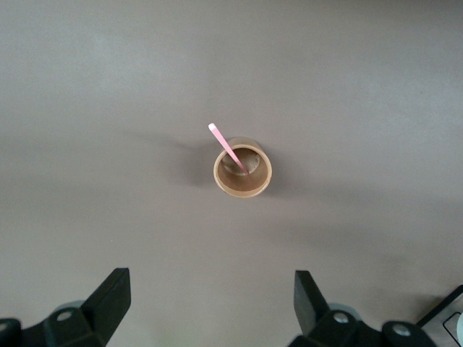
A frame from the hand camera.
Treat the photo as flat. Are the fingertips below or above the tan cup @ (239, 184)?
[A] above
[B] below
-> B
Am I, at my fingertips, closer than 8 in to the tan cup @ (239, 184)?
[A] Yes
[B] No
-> B
